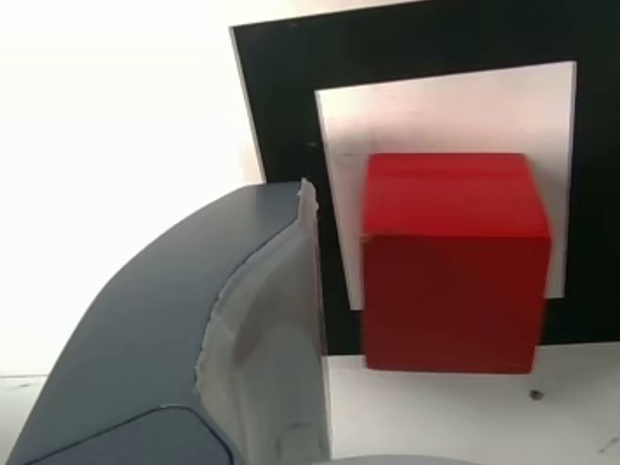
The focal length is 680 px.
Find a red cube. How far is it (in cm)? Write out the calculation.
Position in the image: (457, 237)
Edges: (363, 262), (547, 262)
Size in pixels = 547 − 363 = 184 px
Actual size ≈ 3.8 cm
Depth = focal length × actual size ÷ size in pixels = 680 × 3.8 ÷ 184 = 14.0 cm
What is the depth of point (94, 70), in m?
0.17
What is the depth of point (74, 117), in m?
0.18
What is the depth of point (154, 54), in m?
0.17
